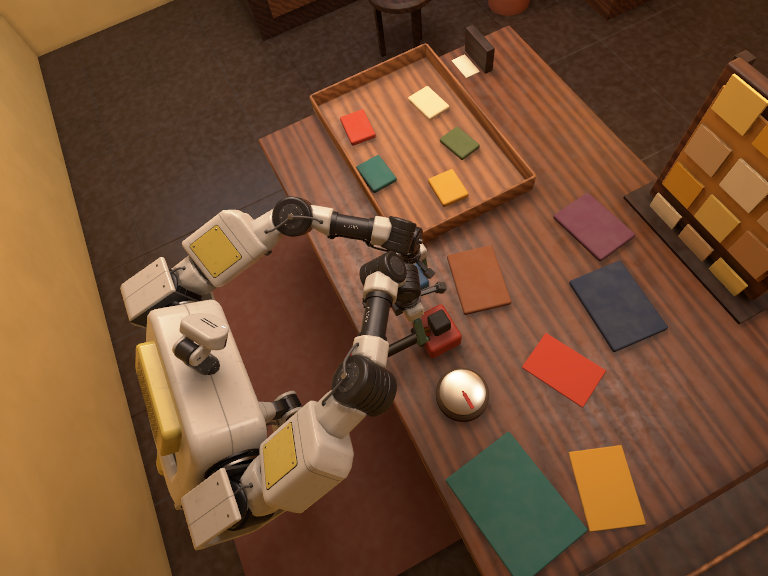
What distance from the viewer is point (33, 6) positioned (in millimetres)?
3565

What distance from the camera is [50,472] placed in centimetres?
178.5

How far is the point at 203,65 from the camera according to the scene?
3589 millimetres

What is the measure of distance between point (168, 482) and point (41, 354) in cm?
109.8

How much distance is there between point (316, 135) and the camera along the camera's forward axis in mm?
2187

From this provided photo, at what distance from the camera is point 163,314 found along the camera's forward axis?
1.194 m

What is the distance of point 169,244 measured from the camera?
295.8 cm

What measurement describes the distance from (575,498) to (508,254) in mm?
829

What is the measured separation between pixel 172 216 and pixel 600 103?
2669 millimetres

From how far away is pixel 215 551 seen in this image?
2.226 m

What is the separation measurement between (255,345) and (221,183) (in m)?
1.117

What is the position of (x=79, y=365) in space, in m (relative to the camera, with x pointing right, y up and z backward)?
(-1.387, -0.353, -2.305)

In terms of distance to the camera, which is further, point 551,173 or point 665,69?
point 665,69

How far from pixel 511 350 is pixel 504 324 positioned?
0.094 meters

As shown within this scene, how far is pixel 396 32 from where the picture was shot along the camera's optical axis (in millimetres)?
3517

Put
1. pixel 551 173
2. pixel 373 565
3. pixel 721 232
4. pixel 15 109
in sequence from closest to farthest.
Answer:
pixel 721 232 → pixel 551 173 → pixel 373 565 → pixel 15 109

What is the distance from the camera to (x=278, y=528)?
2.224m

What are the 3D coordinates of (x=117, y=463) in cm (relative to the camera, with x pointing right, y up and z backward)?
(-116.8, -76.9, -221.7)

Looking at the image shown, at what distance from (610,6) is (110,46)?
354.8 cm

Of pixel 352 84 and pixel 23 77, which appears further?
pixel 23 77

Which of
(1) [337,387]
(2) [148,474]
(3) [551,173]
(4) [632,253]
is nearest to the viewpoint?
(1) [337,387]

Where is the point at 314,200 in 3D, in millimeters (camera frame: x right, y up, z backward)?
(-280, 353, -2041)

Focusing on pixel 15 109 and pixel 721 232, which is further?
pixel 15 109
